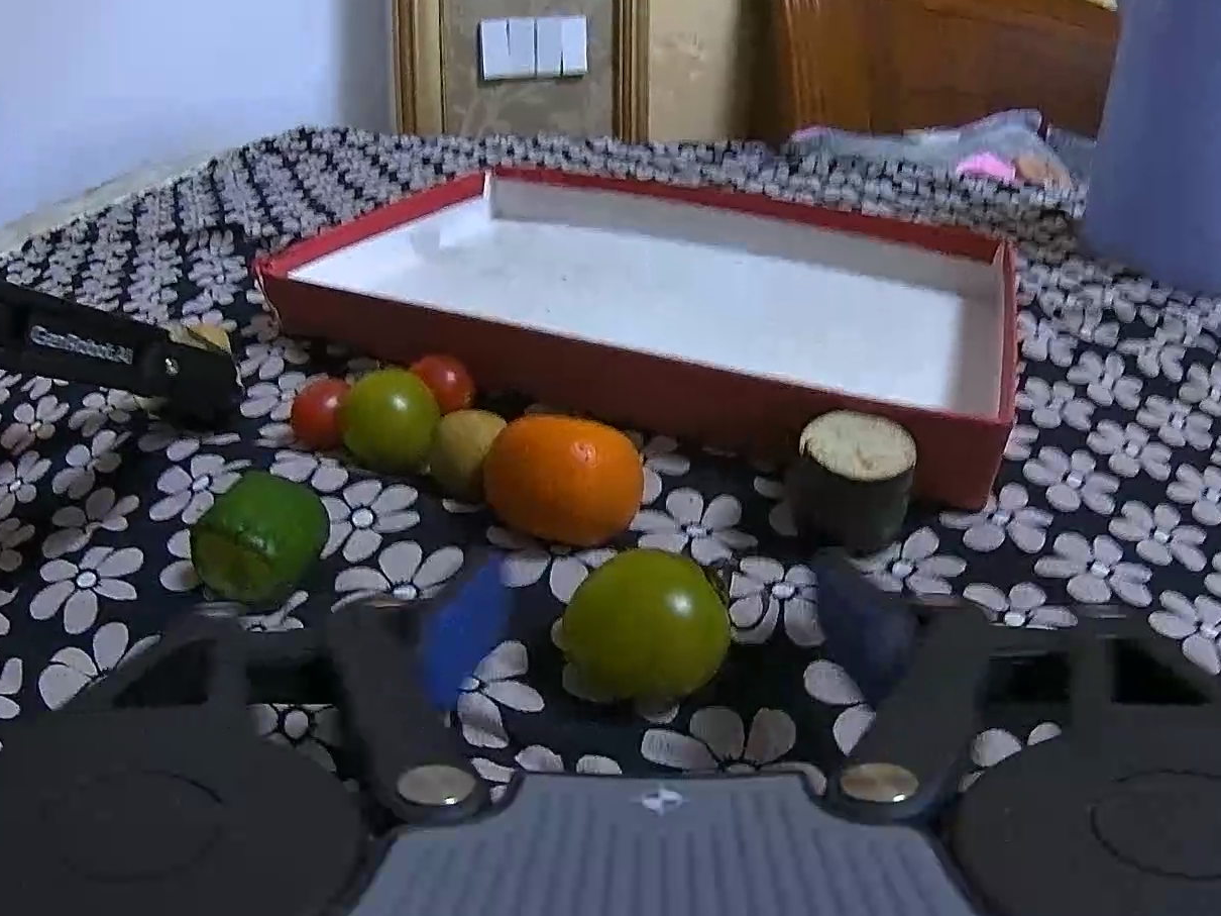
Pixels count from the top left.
Operator: If this image were split down the middle into two tiles, which tile would hold the green cut fruit located at (260, 535), right or left?
Robot: left
Operator: Copying the photo's arrangement of the dark-skinned standing cylinder located at (856, 480) and the larger green tomato located at (647, 624) onto a shelf, which side would the dark-skinned standing cylinder located at (856, 480) occupy, right or left?
Robot: right
Operator: In a mirrored copy of this image, which would be further left, the green cut fruit located at (260, 535) or the orange located at (563, 480)?
Robot: the orange
Operator: In image pixel coordinates, with x growing rightward, does the larger green tomato located at (647, 624) have a smaller x value than the dark-skinned standing cylinder located at (856, 480)?
Robot: yes
